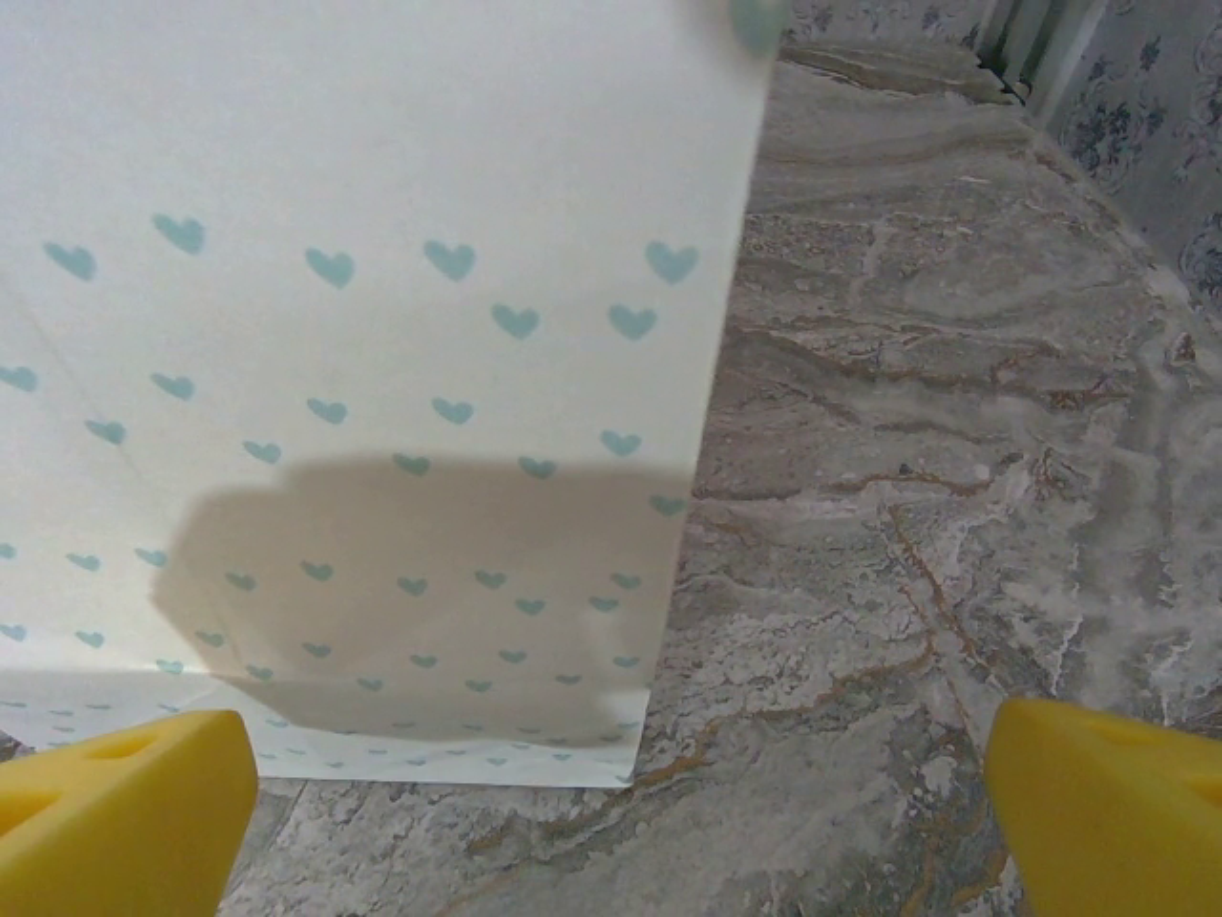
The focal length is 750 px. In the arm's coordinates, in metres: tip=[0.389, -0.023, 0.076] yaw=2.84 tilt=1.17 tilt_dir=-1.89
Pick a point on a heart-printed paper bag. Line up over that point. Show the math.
Heart-printed paper bag: pixel (365, 383)
Spot straight below the gripper: (611, 864)
Error right in the image ≈ -0.023 m
Error up in the image ≈ 0.010 m
Image right, in the arm's axes = (cos(yaw), sin(yaw)) = (cos(2.84), sin(2.84)) = (-0.955, 0.297)
Image up, in the arm's axes = (-sin(yaw), cos(yaw)) = (-0.297, -0.955)
Move = error right · image right + error up · image up = -0.023 · (-0.955, 0.297) + 0.010 · (-0.297, -0.955) = (0.019, -0.016) m
Target = tip + move = (0.389, -0.023) + (0.019, -0.016) = (0.408, -0.039) m
Length of the move = √(0.019² + (-0.016)²) = 0.025 m
Lined up already (within 0.02 m)? 0.025 ≥ 0.02, so no
